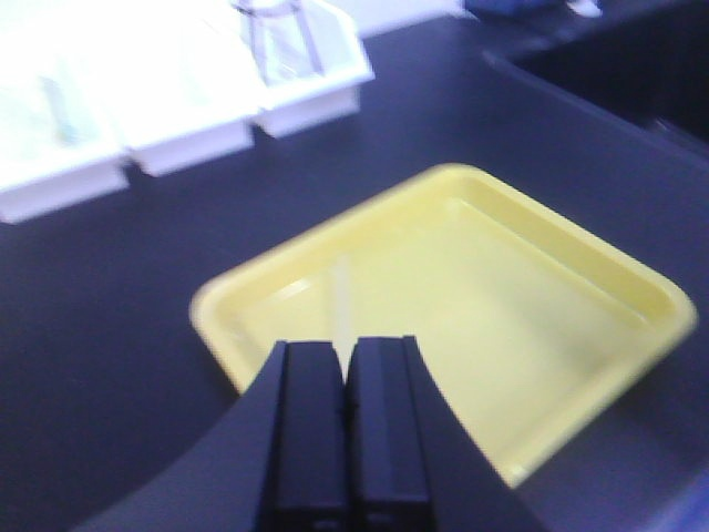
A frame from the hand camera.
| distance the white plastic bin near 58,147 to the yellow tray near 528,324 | 0.565 m |
